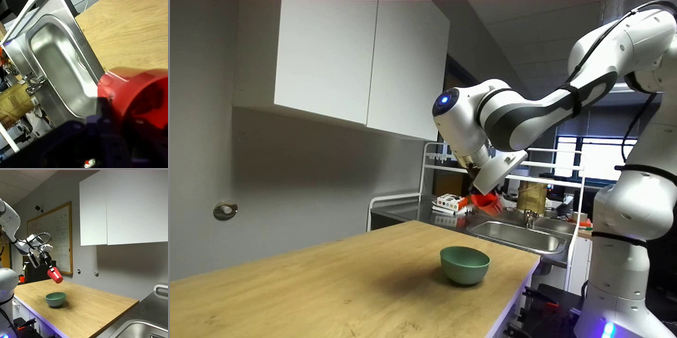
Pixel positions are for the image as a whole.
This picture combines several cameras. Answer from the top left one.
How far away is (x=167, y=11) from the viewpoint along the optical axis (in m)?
0.388

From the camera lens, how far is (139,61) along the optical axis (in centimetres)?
50.3

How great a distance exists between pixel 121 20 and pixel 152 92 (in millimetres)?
310

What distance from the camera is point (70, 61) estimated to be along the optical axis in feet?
2.396

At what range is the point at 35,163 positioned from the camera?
89 millimetres

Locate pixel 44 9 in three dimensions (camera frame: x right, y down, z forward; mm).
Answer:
(-119, -224, 647)

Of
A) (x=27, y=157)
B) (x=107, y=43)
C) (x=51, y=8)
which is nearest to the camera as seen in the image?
(x=27, y=157)

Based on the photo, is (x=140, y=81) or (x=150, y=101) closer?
(x=140, y=81)

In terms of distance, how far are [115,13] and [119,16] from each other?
0.038ft

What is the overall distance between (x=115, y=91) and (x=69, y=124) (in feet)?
0.169

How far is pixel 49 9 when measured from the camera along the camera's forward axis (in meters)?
0.635

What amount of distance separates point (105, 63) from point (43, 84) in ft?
1.616

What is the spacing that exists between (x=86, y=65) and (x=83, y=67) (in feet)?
0.132

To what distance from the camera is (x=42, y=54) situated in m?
0.850

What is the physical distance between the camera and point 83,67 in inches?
27.40

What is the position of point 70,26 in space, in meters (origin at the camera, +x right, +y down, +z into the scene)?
(-0.039, -0.161, 0.606)

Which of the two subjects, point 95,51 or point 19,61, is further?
point 19,61

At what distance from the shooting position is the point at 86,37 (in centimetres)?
58.1

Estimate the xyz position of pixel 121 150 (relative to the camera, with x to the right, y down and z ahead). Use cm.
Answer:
(1.6, 2.9, 9.4)

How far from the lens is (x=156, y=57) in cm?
46.2

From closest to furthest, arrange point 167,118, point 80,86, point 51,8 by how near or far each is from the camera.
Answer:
point 167,118
point 51,8
point 80,86

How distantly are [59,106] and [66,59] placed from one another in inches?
14.84

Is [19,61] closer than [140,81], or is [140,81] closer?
[140,81]
